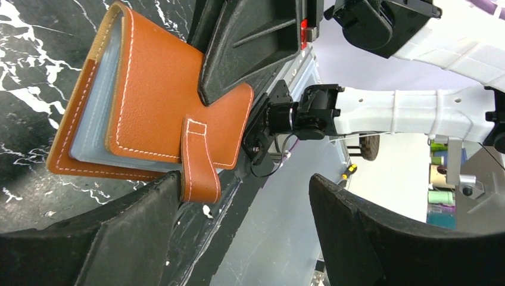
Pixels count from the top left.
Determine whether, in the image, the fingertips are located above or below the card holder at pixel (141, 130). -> In the image, the fingertips are below the card holder at pixel (141, 130).
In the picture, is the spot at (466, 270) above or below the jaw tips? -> In the picture, the spot at (466, 270) is below the jaw tips.
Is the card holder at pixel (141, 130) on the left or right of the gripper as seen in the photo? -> In the photo, the card holder at pixel (141, 130) is found to the left of the gripper.
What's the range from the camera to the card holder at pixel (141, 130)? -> The distance from the camera to the card holder at pixel (141, 130) is 11.6cm.
